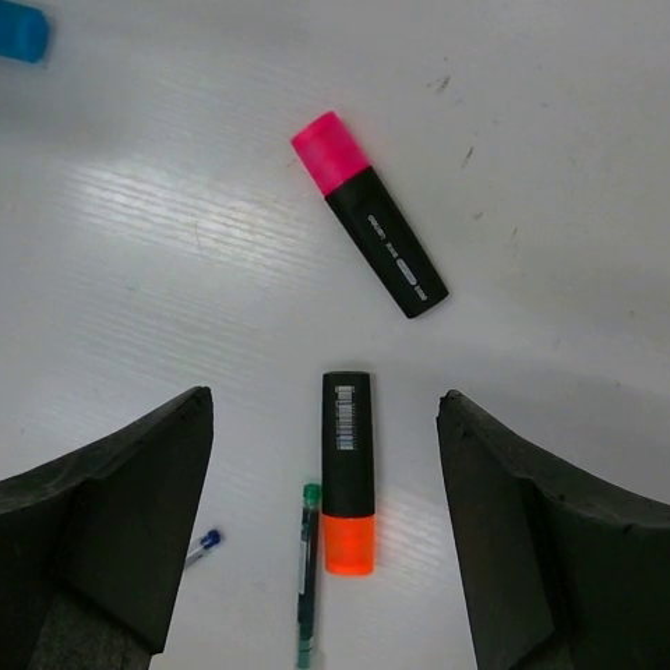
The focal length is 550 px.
**Question:** Grasp planning: width of the orange-capped highlighter located at (346, 473)?
**Answer:** Something like 27 mm.

**Question:** Can u tell how long the orange-capped highlighter located at (346, 473) is
**Answer:** It measures roughly 105 mm.

**Question:** What's the range from the camera to the pink-capped highlighter located at (370, 212)?
**Answer:** 258 mm.

**Question:** distance from camera to the orange-capped highlighter located at (346, 473)?
**Answer:** Looks like 274 mm.

